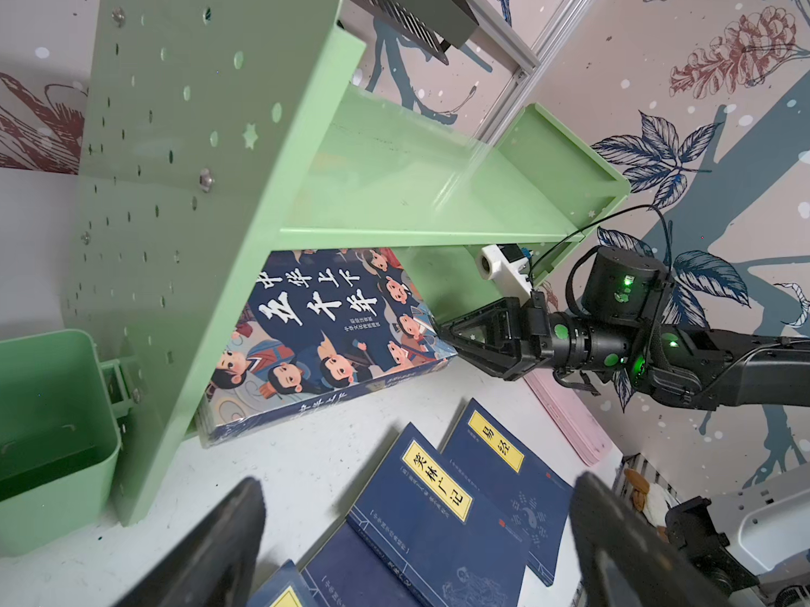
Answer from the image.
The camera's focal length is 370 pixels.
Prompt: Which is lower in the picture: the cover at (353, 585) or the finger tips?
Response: In the picture, the cover at (353, 585) appears lower than the finger tips.

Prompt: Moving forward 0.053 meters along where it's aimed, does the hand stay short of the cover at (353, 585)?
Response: Yes

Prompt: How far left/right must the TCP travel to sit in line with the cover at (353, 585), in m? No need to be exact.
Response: Estimate: 0.05 meters to the left.

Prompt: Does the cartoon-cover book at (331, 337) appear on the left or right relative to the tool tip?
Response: Easy: left.

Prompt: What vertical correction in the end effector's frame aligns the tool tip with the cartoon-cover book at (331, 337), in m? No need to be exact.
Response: Move 0.08 meters down.

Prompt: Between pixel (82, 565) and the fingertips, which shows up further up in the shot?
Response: The fingertips are further up in the shot.

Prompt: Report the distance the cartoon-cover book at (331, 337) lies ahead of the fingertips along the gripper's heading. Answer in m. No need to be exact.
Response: Roughly 0.18 meters.

